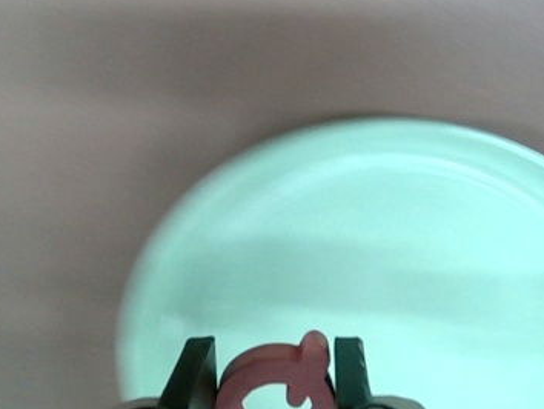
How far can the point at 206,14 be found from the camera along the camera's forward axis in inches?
8.12

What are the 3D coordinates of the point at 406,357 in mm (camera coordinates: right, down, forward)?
(53, 59, 235)

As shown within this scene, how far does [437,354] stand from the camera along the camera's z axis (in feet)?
0.76

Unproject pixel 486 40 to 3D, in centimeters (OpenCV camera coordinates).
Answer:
(7.3, -5.5, 19.3)

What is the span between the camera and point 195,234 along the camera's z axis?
0.722ft

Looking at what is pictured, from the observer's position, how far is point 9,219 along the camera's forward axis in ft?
0.81

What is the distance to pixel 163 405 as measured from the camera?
0.13 metres

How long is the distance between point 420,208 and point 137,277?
0.379 ft

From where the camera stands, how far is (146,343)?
0.23m

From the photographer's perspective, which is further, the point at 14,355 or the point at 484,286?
the point at 14,355

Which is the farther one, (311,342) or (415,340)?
(415,340)

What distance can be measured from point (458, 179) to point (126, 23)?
0.13 m

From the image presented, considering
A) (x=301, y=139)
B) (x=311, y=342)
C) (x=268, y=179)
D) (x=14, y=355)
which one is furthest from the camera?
(x=14, y=355)

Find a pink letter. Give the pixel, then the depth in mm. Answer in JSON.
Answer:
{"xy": [271, 402], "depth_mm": 216}

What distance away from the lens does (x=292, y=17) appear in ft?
0.66

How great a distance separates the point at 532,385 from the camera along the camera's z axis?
228 millimetres

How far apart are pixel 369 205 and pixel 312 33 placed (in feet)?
0.21

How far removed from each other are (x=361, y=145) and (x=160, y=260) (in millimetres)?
82
